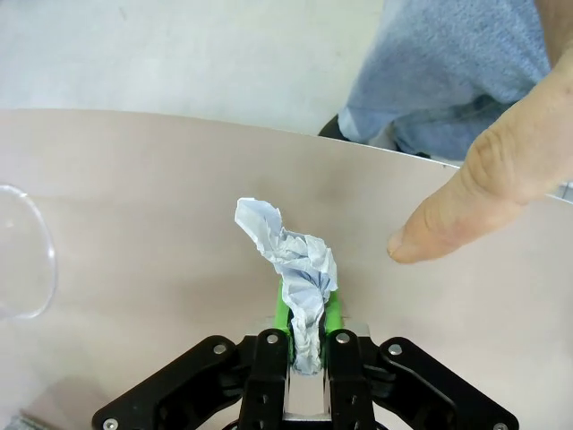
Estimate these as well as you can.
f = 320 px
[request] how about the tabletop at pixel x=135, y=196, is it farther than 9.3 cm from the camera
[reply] yes
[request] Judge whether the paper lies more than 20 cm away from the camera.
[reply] no
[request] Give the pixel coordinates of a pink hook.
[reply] I can't see the pink hook here.
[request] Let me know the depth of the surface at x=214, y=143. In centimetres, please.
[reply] It's roughly 15.6 cm from the lens.
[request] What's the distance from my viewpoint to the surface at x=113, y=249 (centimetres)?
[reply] Roughly 16.1 cm from the viewpoint.
